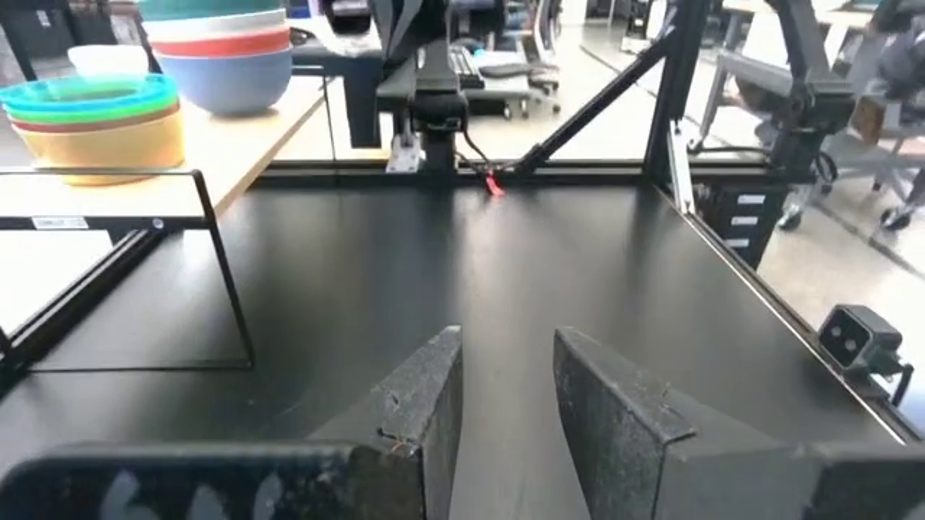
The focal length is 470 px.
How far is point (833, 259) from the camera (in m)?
2.216
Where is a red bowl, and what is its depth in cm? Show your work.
Pixel: (265, 42)
Edge pixels: (160, 53), (288, 39)
Span in the image = sqrt((288 - 160)^2 + (53 - 39)^2) = 129 px
True span: about 13.1 cm
Distance from the camera = focal length * true span / span in the image = 470 * 13.1 / 129 = 47.7 cm
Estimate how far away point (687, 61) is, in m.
0.675
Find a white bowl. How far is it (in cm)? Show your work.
Pixel: (210, 28)
Edge pixels: (147, 33), (285, 20)
Span in the image = sqrt((285 - 147)^2 + (33 - 20)^2) = 139 px
True span: about 13.9 cm
Distance from the camera = focal length * true span / span in the image = 470 * 13.9 / 139 = 47.0 cm
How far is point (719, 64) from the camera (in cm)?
312.7
